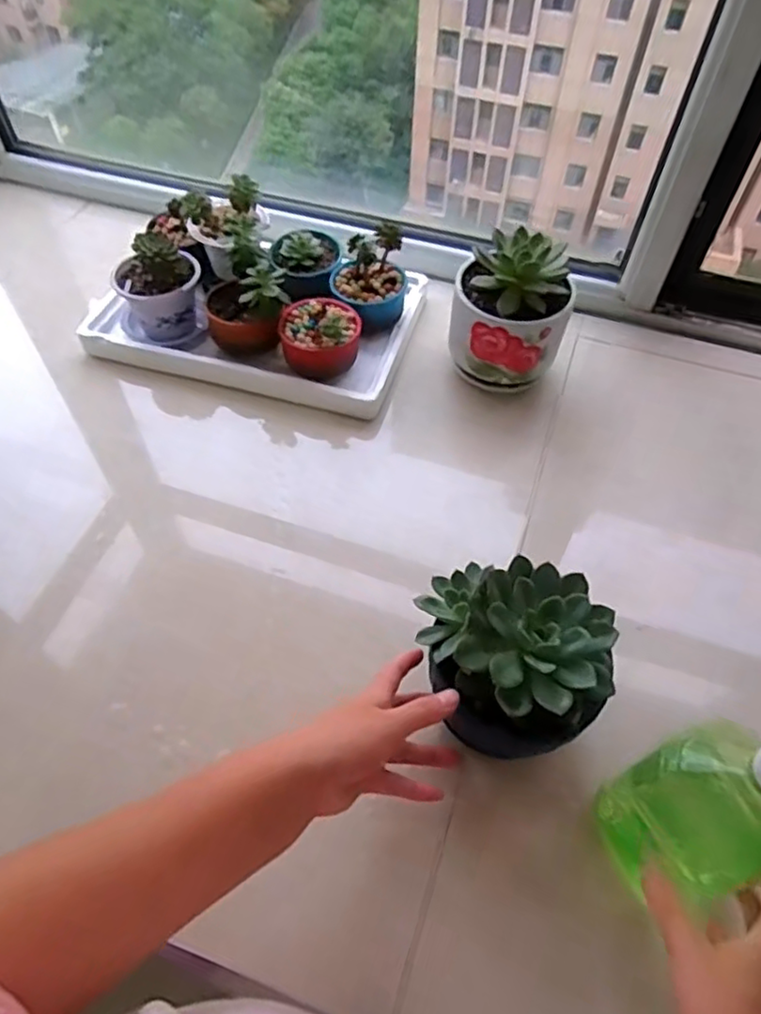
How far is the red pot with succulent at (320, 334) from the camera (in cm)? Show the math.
Edges: (278, 333), (361, 333)
Actual span ≈ 10.2 cm
Span in pixels = 361 - 278 = 83 px
Focal length ≈ 640 px
Distance = focal length × actual span / span in pixels = 640 × 10.2 / 83 = 78.7 cm
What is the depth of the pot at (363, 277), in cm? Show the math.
Edges: (382, 223), (381, 331)
Actual span ≈ 13.8 cm
Span in pixels = √((382 - 381)² + (331 - 223)²) = 108 px
Distance = focal length × actual span / span in pixels = 640 × 13.8 / 108 = 81.8 cm
